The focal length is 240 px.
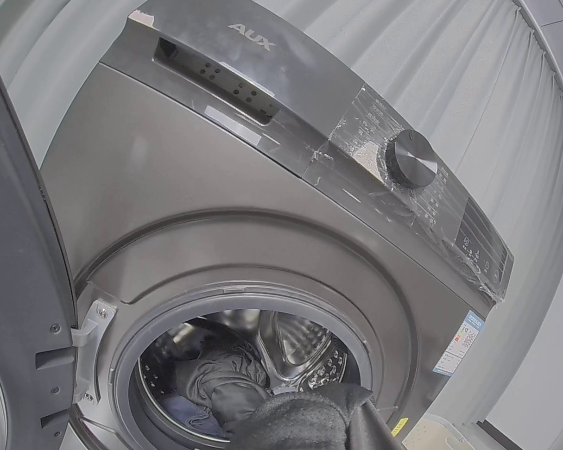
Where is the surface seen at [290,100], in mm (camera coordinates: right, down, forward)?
(4, -102, 190)

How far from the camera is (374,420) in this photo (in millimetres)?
56

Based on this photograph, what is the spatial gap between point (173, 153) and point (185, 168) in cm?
1.6

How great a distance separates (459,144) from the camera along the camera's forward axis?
82.6 centimetres

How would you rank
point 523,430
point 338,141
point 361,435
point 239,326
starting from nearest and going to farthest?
point 361,435 → point 338,141 → point 239,326 → point 523,430

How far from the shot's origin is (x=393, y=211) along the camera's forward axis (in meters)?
0.222

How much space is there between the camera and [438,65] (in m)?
0.783

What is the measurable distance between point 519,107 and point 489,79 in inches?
12.38

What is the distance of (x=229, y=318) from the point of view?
0.504 m

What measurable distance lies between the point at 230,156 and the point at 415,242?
0.657ft

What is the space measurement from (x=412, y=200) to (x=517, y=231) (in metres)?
1.418

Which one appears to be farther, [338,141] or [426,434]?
[426,434]

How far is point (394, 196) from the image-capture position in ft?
0.704

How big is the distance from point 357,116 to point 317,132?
0.046 metres

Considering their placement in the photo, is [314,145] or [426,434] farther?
[426,434]

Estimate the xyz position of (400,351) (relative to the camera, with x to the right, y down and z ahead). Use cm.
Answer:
(15.0, 16.2, 25.5)

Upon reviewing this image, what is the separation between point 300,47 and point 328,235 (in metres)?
0.176

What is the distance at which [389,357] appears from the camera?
255 millimetres

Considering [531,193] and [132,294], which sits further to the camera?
[531,193]

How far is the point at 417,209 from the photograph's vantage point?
220 mm

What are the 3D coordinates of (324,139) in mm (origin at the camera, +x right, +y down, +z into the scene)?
(34, -73, 199)

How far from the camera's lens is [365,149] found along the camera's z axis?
0.206 metres

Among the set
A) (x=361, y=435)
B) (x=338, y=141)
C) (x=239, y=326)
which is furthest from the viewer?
(x=239, y=326)
